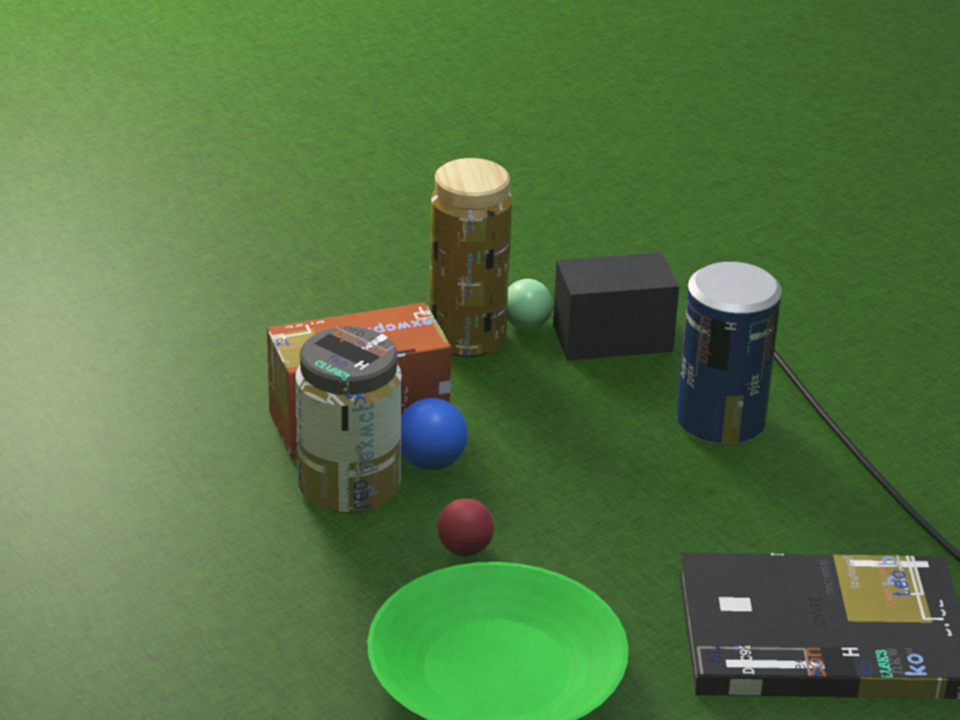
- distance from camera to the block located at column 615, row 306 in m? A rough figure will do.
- 1.7 m
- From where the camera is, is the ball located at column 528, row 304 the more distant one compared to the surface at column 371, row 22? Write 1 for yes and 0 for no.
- 0
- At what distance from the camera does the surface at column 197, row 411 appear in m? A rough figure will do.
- 1.6 m
